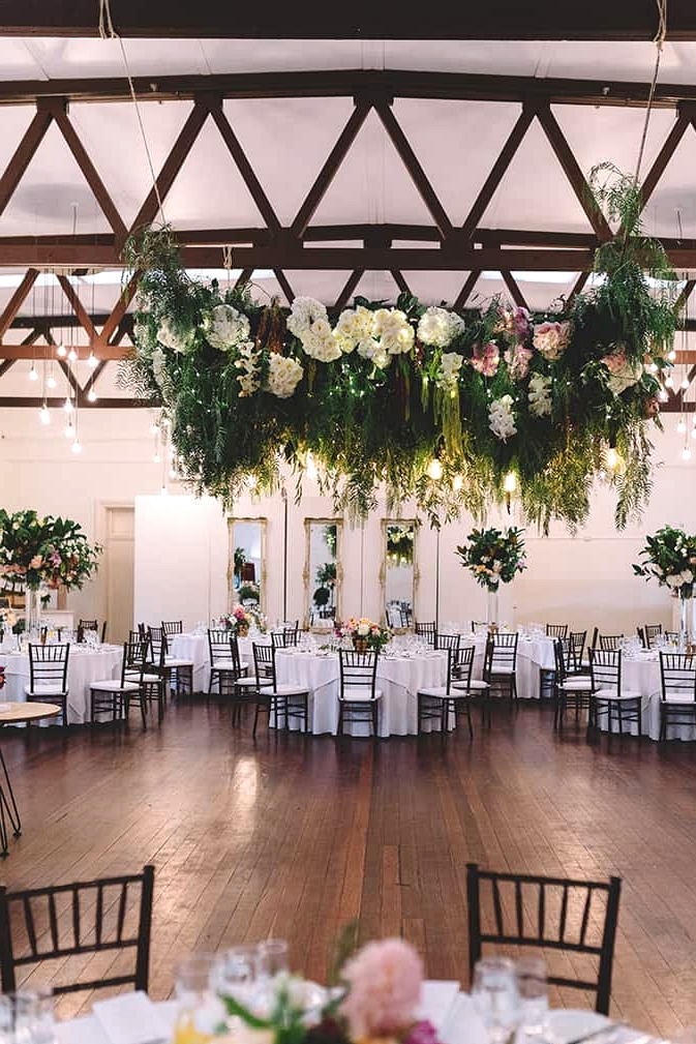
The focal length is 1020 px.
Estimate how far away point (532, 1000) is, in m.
1.94
